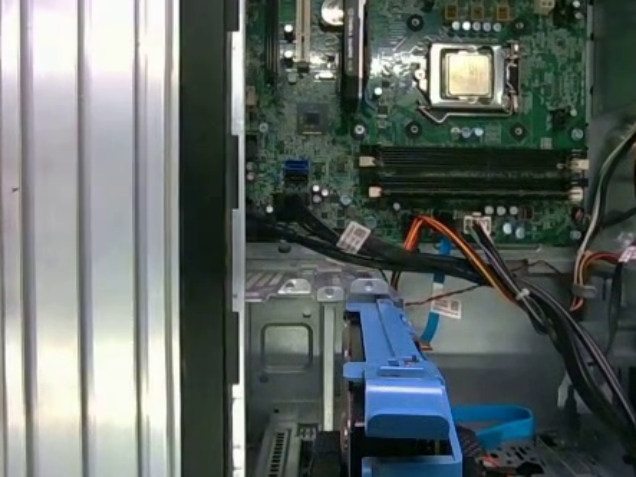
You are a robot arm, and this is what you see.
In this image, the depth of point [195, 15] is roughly ten inches.
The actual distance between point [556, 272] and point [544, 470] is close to five inches.
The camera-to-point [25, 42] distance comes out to seventeen inches.
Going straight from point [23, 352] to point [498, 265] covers thirteen inches.
